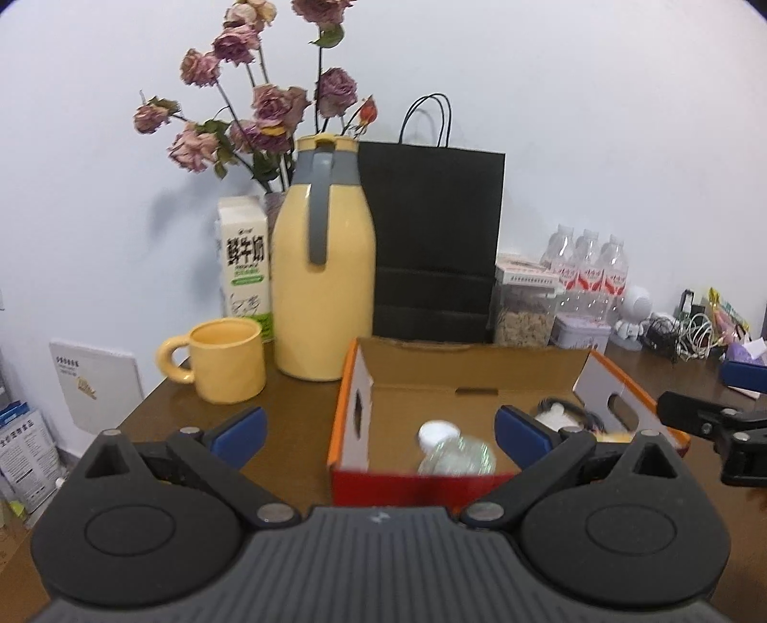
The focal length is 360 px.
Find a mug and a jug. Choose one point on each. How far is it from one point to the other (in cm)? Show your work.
Mug: at (227, 373), depth ≈ 38.0 cm
Jug: at (323, 260), depth ≈ 39.6 cm
Difference across the image ≈ 16.8 cm
Depth difference = 39.6 - 38.0 = 1.6 cm
Distance = √(difference across the image² + depth difference²) = √(16.8² + 1.6²) = 16.9 cm
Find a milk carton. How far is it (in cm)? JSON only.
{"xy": [243, 230], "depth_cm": 48.8}
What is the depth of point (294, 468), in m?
0.31
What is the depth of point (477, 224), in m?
0.52
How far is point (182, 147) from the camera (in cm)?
38.5
